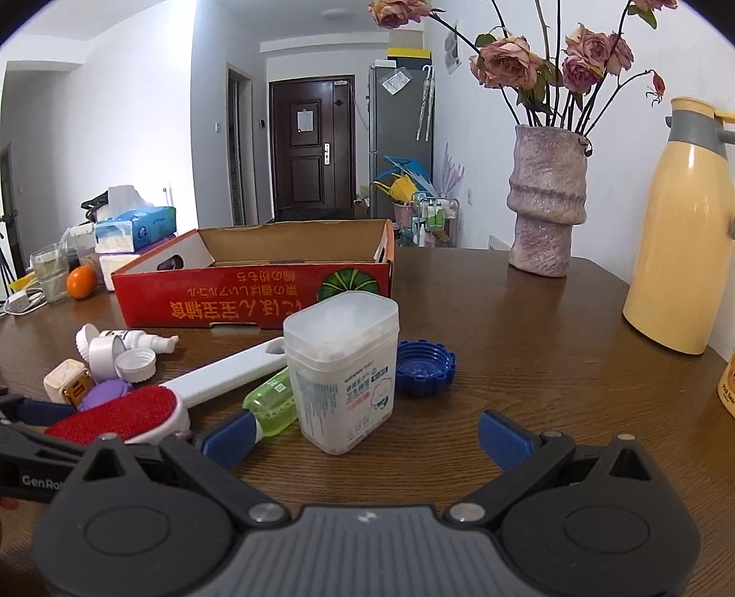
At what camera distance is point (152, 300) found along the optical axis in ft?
1.073

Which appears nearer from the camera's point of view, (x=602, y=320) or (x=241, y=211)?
(x=602, y=320)

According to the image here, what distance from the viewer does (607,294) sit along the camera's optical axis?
445 millimetres

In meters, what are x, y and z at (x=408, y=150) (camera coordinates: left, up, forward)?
(-0.344, 1.575, 2.675)

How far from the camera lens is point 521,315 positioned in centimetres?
37.4

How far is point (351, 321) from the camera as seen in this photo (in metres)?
0.178

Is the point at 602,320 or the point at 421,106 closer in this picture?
the point at 602,320

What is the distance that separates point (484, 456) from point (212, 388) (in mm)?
192

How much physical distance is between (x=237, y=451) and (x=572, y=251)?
0.923 m

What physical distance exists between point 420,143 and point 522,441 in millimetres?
3070

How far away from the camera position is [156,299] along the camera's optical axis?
32.7cm

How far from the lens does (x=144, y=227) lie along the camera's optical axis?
448 mm

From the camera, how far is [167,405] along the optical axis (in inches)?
7.65

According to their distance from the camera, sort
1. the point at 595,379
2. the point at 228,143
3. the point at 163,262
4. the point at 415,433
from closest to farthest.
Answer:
the point at 415,433 → the point at 595,379 → the point at 163,262 → the point at 228,143

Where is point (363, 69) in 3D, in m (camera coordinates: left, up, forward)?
(0.073, 3.431, 3.511)

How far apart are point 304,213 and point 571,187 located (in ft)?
4.987

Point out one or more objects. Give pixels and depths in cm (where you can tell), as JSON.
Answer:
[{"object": "blue lid", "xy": [424, 367]}, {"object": "translucent cotton-swab box", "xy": [342, 367], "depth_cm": 16.8}, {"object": "yellow thermos", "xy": [679, 229]}, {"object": "pink vase", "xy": [546, 202], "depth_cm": 43.5}]

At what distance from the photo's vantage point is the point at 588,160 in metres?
0.641
